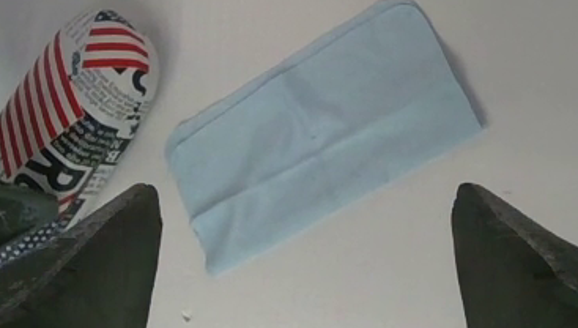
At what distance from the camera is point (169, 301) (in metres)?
0.32

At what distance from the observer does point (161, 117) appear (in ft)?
1.06

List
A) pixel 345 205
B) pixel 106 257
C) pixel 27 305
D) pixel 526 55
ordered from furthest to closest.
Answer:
pixel 345 205 → pixel 526 55 → pixel 106 257 → pixel 27 305

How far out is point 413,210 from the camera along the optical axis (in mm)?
269

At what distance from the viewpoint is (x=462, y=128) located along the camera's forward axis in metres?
0.26

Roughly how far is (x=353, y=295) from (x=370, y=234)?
26mm

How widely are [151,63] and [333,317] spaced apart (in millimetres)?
137

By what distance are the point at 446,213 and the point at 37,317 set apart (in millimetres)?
202

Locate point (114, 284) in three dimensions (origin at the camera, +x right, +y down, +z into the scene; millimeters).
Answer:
(-29, 20, 115)

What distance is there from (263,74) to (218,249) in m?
0.08

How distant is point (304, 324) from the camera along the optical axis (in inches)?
11.38

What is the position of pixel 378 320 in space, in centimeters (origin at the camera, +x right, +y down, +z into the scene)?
(3.6, 6.3, 27.5)

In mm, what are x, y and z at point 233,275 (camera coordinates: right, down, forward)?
(-24, 49, 304)

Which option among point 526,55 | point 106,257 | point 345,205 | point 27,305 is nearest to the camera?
point 27,305

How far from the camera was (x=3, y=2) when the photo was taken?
1.212 ft

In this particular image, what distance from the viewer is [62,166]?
0.30 metres

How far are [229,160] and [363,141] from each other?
64 mm

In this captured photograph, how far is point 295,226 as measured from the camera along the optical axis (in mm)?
290

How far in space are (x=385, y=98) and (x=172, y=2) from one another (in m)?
0.12

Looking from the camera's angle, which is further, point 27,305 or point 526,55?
point 526,55

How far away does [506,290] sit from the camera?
11.0 centimetres

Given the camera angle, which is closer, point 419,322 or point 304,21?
point 419,322
